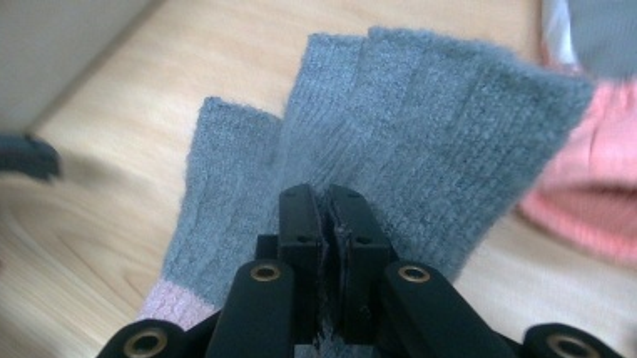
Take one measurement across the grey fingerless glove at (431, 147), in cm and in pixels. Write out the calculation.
Physical size ≈ 13.7 cm
Edge pixels: (188, 193), (579, 120)
Size in pixels = sqrt((579 - 188)^2 + (193 - 120)^2) = 398 px
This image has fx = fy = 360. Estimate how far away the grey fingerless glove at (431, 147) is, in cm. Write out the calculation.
Distance from the camera = focal length * physical size / size in pixels = 360 * 13.7 / 398 = 12.4 cm
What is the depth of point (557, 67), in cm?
18.0
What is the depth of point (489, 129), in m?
0.096
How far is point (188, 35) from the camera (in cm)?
26.1
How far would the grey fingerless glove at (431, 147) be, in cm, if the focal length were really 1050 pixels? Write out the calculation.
Distance from the camera = focal length * physical size / size in pixels = 1050 * 13.7 / 398 = 36.1 cm
